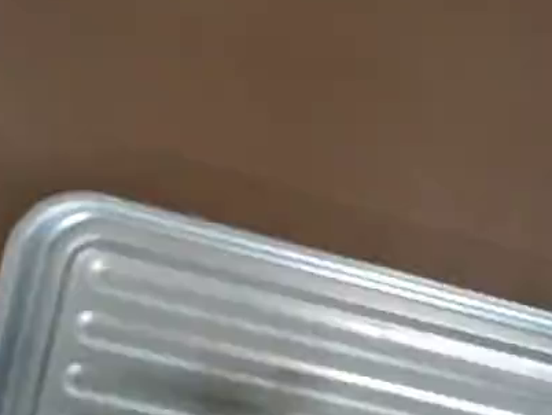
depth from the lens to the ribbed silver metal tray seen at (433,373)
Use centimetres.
20 cm
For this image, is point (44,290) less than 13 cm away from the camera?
nope
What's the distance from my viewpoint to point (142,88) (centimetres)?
20 cm
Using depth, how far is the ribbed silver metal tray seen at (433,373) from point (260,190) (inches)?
4 in
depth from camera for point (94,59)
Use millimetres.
198 mm
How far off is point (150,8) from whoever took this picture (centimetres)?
20 cm
